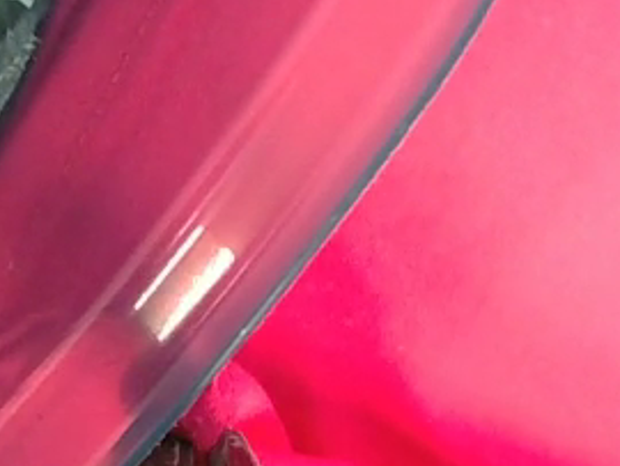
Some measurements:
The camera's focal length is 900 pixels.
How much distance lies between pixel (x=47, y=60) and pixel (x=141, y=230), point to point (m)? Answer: 0.035 m
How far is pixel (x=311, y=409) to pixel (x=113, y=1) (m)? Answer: 0.108 m
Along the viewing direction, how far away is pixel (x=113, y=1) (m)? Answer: 0.158 m
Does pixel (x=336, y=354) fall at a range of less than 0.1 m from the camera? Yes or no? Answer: no
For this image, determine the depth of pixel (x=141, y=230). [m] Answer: 0.158 m
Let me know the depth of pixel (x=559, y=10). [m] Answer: 0.207 m
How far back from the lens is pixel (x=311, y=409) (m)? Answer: 0.217 m
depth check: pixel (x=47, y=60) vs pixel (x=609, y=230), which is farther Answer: pixel (x=609, y=230)
